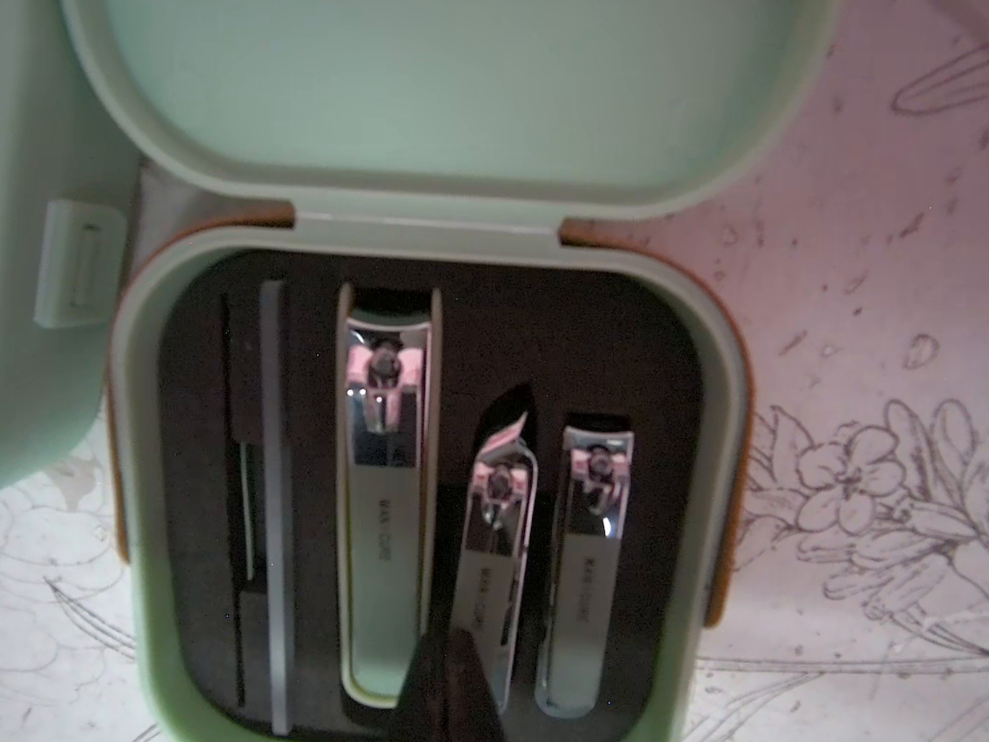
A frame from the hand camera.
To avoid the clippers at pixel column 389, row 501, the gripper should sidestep right.
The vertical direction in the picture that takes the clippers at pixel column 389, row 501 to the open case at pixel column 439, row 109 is up.
